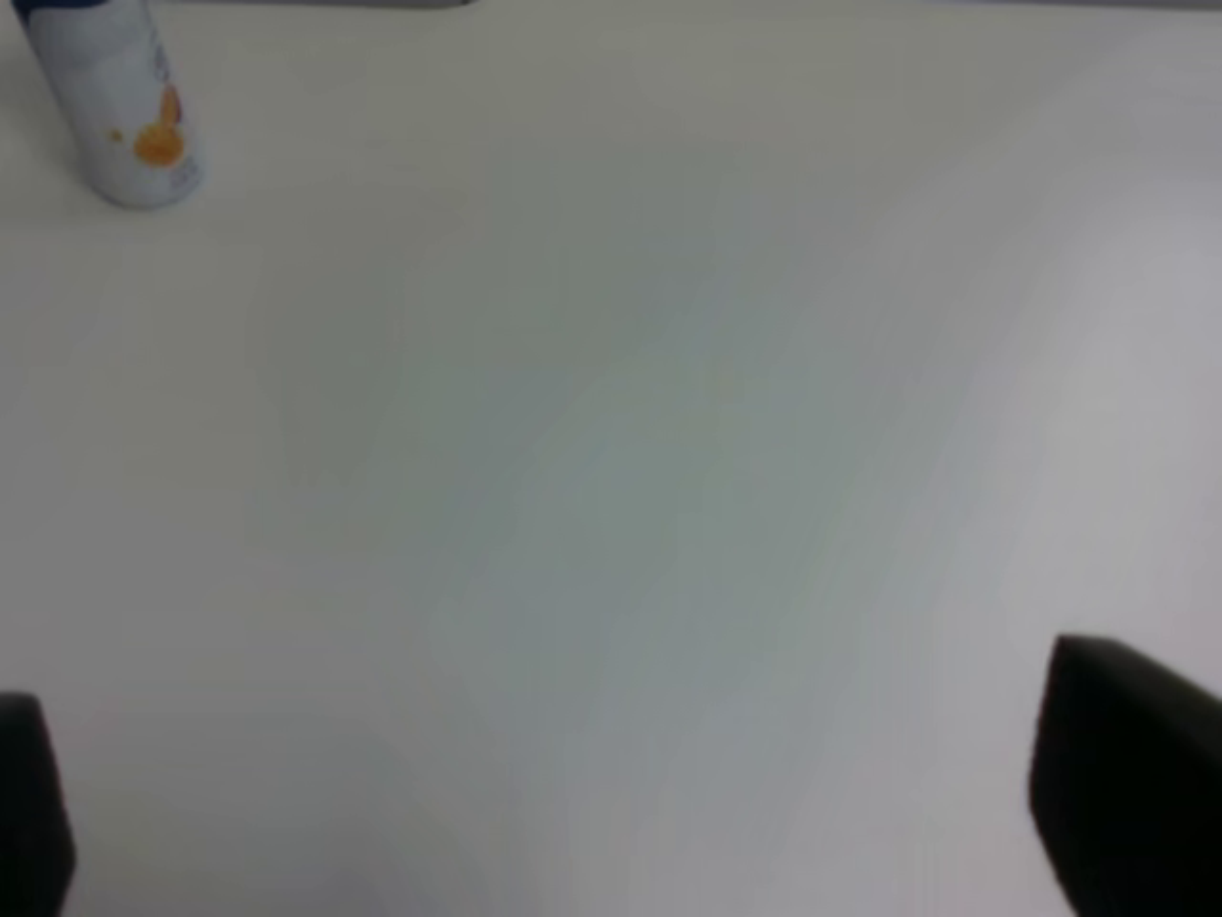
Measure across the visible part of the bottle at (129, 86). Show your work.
Physical size ≈ 4.5 cm
Opposite edges: (64, 114), (170, 70)
Apparent size = √((170 - 64)² + (114 - 70)²) = 115 px
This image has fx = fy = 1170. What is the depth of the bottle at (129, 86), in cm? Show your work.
Distance = focal length · physical size / apparent size = 1170 · 4.5 / 115 = 45.8 cm
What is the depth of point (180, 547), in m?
0.425
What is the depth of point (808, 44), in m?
0.576
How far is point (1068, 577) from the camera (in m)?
0.412
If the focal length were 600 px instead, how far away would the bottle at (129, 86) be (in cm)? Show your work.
Distance = focal length · physical size / apparent size = 600 · 4.5 / 115 = 23.5 cm
